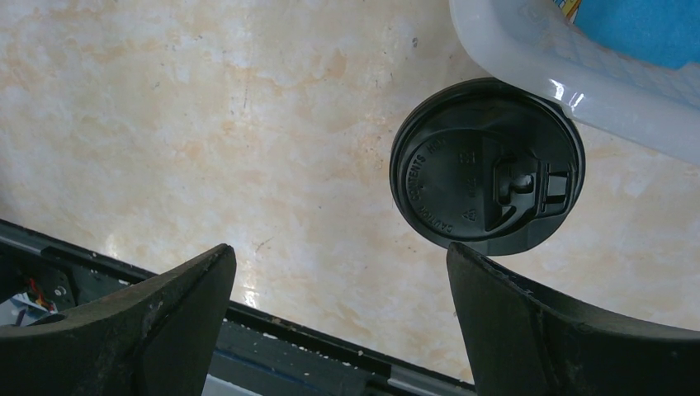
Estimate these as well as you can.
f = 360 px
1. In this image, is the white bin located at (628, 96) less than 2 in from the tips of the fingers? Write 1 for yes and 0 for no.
0
